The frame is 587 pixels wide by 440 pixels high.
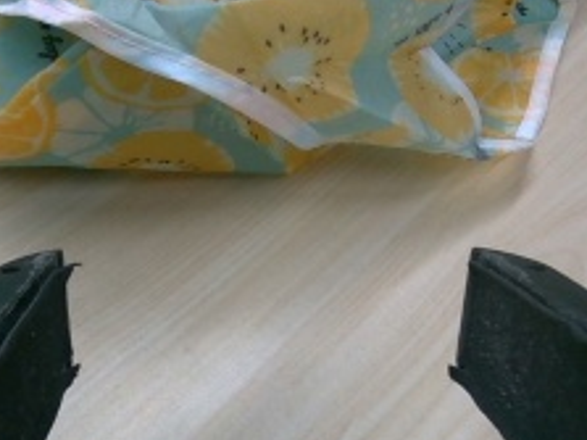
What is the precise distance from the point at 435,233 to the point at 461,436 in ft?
0.235

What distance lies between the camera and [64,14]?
131 millimetres

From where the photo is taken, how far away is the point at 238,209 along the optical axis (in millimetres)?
203

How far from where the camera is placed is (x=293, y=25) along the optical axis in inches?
5.79

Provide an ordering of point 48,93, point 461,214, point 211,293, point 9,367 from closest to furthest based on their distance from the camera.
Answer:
point 9,367
point 48,93
point 211,293
point 461,214

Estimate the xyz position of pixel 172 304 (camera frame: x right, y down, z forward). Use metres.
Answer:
(-0.038, 0.026, 0.175)

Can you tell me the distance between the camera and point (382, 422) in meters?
0.162

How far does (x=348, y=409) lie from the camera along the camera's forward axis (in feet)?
0.534

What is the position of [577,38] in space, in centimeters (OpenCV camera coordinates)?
(13.8, -8.8, 30.1)

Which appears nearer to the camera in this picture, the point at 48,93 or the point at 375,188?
the point at 48,93

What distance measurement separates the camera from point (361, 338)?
0.178 metres

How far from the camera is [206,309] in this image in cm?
17.6

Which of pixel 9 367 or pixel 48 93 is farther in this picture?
pixel 48 93

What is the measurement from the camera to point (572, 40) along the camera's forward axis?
0.298 meters

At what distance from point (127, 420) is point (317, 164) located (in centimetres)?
11.7

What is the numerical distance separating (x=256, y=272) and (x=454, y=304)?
64 mm

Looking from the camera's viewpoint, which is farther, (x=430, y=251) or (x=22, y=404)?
(x=430, y=251)

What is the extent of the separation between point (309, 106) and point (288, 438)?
90 mm

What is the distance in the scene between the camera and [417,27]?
0.170m

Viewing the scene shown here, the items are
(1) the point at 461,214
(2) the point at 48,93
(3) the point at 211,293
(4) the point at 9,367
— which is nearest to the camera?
(4) the point at 9,367

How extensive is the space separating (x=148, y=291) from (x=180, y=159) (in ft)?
0.143

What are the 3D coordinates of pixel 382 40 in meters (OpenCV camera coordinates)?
(0.024, -0.049, 0.164)

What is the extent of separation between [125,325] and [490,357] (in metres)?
0.112
